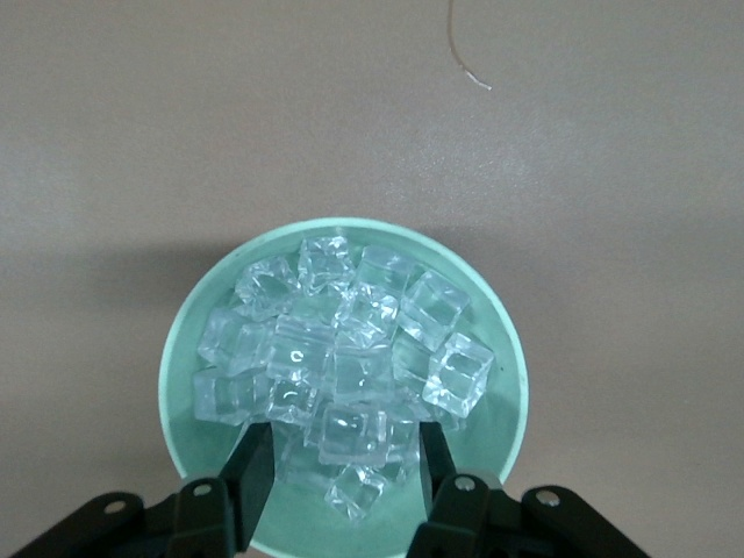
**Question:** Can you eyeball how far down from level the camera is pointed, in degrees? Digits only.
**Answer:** 82

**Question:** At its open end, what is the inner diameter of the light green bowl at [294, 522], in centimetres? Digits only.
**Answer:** 12.5

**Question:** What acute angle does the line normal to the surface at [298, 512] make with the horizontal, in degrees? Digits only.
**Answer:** 50

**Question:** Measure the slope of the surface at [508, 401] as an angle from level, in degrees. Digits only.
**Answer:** 59

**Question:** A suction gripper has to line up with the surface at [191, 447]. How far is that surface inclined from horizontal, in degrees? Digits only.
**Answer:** 71

